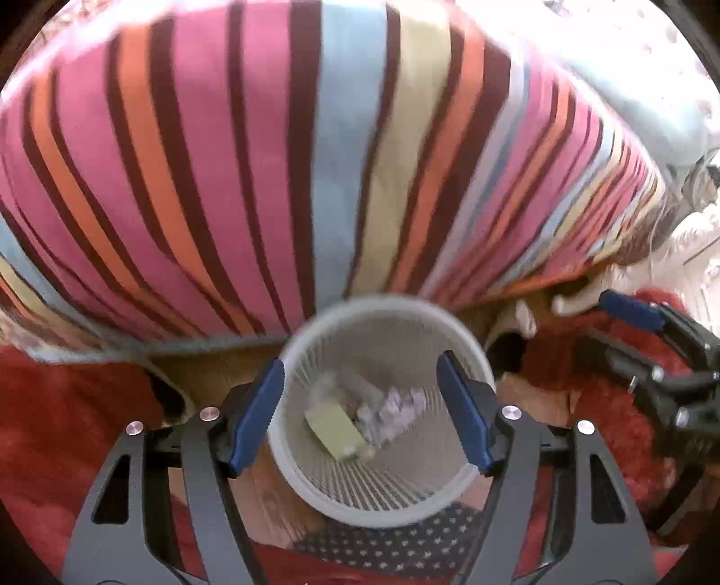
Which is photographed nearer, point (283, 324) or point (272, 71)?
point (272, 71)

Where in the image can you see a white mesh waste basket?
(311, 468)

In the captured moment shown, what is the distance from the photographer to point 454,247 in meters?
0.244

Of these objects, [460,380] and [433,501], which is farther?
[433,501]

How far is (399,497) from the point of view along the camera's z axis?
0.798ft

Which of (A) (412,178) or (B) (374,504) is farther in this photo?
(B) (374,504)

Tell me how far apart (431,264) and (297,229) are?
139 mm

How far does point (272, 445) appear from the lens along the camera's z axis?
21.4 centimetres

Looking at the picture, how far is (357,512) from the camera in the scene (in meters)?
0.203

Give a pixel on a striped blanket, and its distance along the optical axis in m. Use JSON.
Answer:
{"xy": [315, 158], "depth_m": 0.135}

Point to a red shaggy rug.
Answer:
(68,405)

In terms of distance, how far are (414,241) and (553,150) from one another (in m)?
0.150

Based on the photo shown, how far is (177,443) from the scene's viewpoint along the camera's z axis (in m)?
0.061

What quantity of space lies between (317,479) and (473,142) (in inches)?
12.73

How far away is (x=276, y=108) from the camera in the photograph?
0.339 ft

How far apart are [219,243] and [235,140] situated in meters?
0.073

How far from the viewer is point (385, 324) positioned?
32.1 centimetres

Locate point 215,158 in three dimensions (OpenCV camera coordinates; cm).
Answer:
(-7.3, -6.8, 11.4)

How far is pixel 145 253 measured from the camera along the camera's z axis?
0.462ft

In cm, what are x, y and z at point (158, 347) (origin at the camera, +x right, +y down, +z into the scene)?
(-25.6, 7.0, 27.9)
